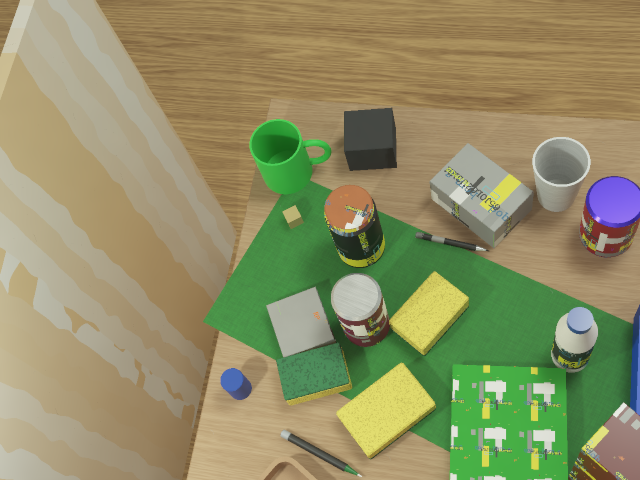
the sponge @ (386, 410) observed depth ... 1.2 meters
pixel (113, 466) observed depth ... 1.5 meters
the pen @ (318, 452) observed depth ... 1.2 meters
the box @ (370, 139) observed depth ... 1.4 meters
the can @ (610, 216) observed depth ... 1.2 meters
